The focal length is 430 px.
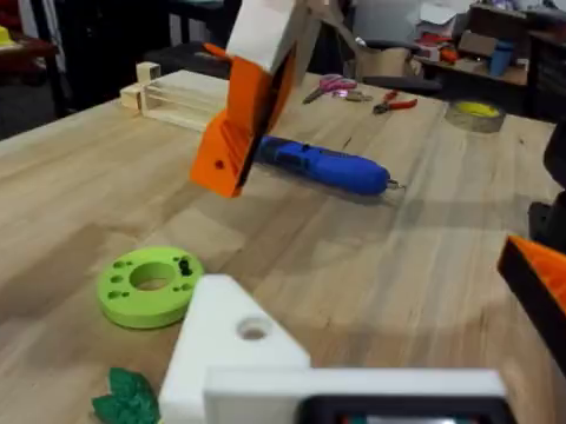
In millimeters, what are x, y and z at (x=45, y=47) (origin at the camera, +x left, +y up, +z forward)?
(755, 524, 1418)

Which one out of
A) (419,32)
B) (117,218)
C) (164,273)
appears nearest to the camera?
(164,273)

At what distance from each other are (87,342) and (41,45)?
1406 millimetres

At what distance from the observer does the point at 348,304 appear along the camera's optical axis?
389mm

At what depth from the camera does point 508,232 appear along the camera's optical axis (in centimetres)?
50.4

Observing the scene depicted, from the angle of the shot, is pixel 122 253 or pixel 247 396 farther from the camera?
pixel 122 253

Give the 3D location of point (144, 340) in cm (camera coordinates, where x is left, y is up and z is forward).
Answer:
(10.9, -10.2, 34.5)

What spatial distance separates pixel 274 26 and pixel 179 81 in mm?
497

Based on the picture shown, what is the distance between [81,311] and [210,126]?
0.190m

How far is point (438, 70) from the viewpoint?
6.010 ft

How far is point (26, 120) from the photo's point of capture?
2745 millimetres

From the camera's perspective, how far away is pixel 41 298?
378 mm

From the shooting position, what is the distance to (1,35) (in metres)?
1.413

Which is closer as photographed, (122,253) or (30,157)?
(122,253)

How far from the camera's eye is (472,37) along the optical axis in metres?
1.735

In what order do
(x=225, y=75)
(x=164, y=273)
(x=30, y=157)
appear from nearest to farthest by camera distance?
(x=164, y=273)
(x=30, y=157)
(x=225, y=75)

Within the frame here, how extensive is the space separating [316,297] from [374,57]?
4.489 feet

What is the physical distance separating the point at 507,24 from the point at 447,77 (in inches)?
11.50

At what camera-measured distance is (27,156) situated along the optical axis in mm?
589

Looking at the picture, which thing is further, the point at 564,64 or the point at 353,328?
the point at 564,64

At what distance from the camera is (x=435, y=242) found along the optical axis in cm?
47.8

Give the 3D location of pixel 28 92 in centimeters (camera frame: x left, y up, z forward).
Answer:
(180.3, 85.1, 317.2)

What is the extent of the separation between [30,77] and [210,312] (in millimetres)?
3982
